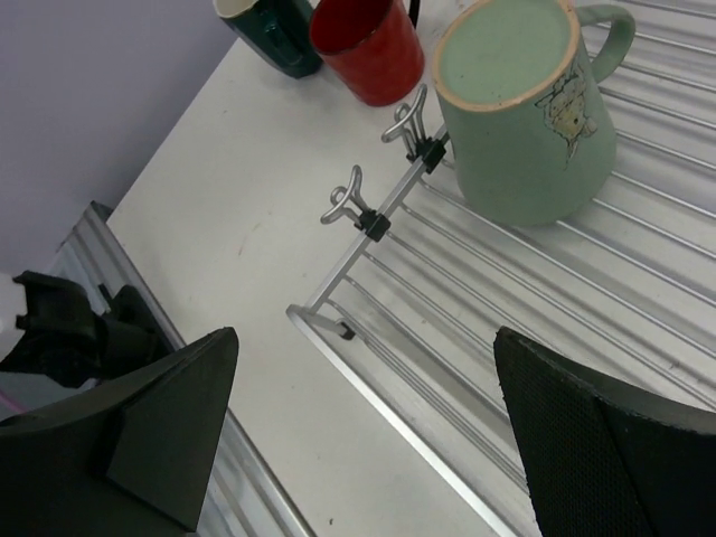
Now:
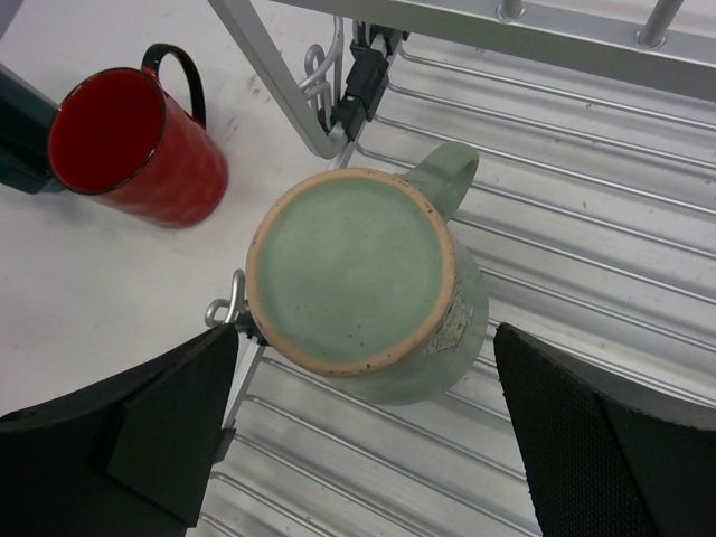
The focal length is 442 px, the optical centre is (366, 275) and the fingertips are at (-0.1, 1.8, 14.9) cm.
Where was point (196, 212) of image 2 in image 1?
[393, 91]
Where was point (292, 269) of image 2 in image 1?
[462, 55]
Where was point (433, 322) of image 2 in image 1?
[552, 79]
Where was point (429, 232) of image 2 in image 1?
[564, 25]
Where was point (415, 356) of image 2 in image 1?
[534, 110]
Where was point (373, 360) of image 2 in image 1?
[503, 102]
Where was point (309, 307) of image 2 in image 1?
[468, 76]
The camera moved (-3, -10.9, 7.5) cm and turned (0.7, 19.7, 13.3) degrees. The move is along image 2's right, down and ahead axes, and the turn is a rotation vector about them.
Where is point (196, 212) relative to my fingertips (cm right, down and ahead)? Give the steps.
In image 1: (393, 91)
Lens distortion: small
Without the rotation = (393, 91) rotated by (-0.7, -19.7, -13.3) degrees = (193, 104)
Parallax in y = 104 - 212 = -108 px
Pixels from centre = 104 - 275 = -171 px
Depth = (focal length · move down - pixels from centre · move ahead) / parallax = (442 · (-10.9) - (-171) · 7.5) / (-108) = (-4817.8 - (-1282.5)) / (-108) = -3535.3 / (-108) = 32.7 cm
Right of the camera ≈ -12.8 cm
Down from the camera ≈ -4.8 cm
From the fingertips = (right, down, depth) - fingertips = (-12.8, -4.8, 32.7) - (-0.1, 1.8, 14.9) = (-12.7, -6.6, 17.8) cm
Between the fingers? no
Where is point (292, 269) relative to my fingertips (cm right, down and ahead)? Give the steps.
In image 1: (462, 55)
Lens distortion: small
Without the rotation = (462, 55) rotated by (-0.7, -19.7, -13.3) degrees = (257, 62)
Parallax in y = 62 - 269 = -207 px
Pixels from centre = 62 - 275 = -213 px
Depth = (focal length · move down - pixels from centre · move ahead) / parallax = (442 · (-10.9) - (-213) · 7.5) / (-207) = (-4817.8 - (-1597.5)) / (-207) = -3220.3 / (-207) = 15.6 cm
Right of the camera = (x - centre x) · depth / focal length = (292 - 366) · 15.6 / 442 = -2.6 cm
Down from the camera = (y - centre y) · depth / focal length = (269 - 275) · 15.6 / 442 = -0.2 cm
From the fingertips = (right, down, depth) - fingertips = (-2.6, -0.2, 15.6) - (-0.1, 1.8, 14.9) = (-2.5, -2.0, 0.7) cm
Between the fingers? no
